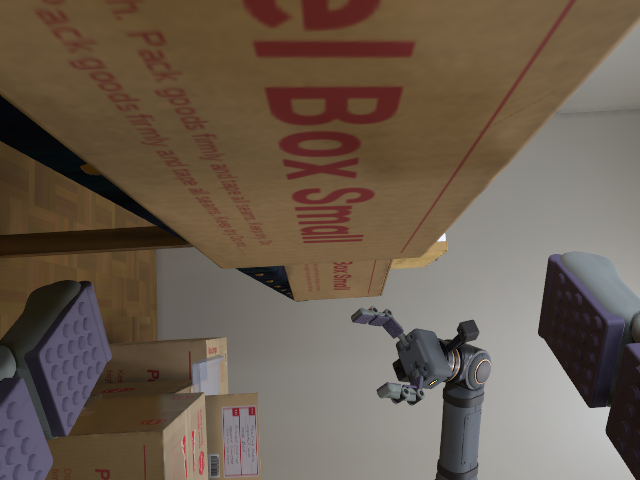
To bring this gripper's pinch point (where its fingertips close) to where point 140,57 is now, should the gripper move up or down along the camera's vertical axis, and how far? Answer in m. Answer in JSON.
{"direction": "up", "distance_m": 0.039}

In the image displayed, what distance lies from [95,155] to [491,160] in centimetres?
8.0

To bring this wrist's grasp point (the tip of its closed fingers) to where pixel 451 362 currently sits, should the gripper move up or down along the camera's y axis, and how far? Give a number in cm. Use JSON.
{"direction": "down", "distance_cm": 16.8}

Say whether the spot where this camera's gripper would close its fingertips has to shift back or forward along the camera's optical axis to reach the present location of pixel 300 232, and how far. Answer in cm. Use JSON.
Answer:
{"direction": "forward", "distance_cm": 4.3}

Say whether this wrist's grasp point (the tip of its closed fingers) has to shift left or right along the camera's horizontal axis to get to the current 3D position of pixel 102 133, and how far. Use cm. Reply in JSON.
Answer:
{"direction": "left", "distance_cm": 3.7}

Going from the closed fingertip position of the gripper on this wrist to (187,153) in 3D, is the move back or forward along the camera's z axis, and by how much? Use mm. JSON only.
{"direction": "back", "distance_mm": 31}

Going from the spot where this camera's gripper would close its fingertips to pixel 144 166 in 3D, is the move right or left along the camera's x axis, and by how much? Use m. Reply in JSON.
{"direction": "left", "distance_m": 0.035}

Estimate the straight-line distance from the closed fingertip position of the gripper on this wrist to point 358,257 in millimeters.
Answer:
99

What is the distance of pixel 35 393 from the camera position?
0.113m

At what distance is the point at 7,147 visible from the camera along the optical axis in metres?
1.459

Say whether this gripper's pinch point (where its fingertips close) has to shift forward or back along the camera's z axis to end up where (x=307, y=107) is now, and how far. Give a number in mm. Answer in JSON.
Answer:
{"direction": "back", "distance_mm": 48}

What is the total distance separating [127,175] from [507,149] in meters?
0.078

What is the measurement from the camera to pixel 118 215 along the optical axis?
7.287 feet

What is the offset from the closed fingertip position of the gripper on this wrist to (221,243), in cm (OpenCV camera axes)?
(-3.4, -1.5, 5.4)

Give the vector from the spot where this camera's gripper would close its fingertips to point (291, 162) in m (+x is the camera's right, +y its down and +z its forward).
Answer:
(-0.006, -0.032, -0.023)

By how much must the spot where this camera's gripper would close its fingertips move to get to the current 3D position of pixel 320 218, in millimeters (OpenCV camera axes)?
(0, -22, 26)

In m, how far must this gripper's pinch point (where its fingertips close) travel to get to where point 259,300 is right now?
2.537

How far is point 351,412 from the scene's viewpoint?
2.570 meters

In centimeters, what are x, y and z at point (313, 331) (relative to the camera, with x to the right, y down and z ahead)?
(-3.0, 42.0, 262.3)

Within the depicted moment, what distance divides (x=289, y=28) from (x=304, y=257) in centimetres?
16.4
